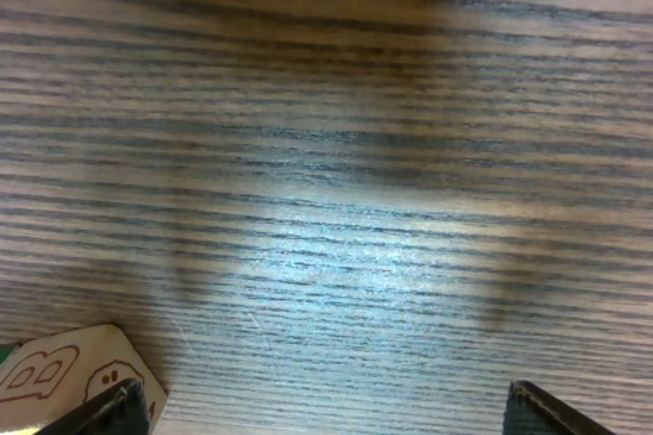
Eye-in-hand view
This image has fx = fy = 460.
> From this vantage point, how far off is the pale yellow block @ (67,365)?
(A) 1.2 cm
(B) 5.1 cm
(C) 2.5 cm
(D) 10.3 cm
D
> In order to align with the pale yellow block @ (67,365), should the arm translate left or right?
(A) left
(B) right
A
